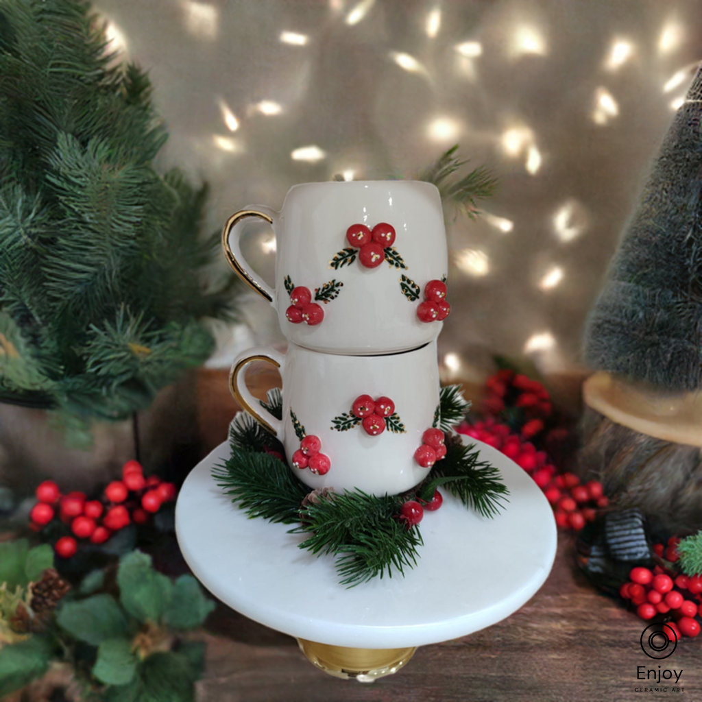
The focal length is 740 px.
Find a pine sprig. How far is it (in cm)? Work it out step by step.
Pixel: (360, 535)
Opposite edges: (302, 518), (417, 553)
Size in pixels = sqrt((417 - 302)^2 + (553 - 518)^2) = 120 px
Physical size ≈ 6.6 cm
Depth = focal length * physical size / size in pixels = 740 * 6.6 / 120 = 40.7 cm
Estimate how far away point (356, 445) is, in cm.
42.7
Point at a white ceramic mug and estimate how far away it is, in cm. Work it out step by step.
Pixel: (344, 269)
Opposite edges: (226, 256), (445, 269)
Size in pixels = sqrt((445 - 226)^2 + (269 - 256)^2) = 219 px
Physical size ≈ 12.1 cm
Depth = focal length * physical size / size in pixels = 740 * 12.1 / 219 = 40.9 cm
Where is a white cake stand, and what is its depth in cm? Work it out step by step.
Pixel: (378, 608)
Opposite edges: (189, 565), (549, 572)
Size in pixels = sqrt((549 - 189)^2 + (572 - 565)^2) = 360 px
Physical size ≈ 19.6 cm
Depth = focal length * physical size / size in pixels = 740 * 19.6 / 360 = 40.3 cm
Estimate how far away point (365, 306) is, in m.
0.405
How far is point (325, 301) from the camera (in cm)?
40.8
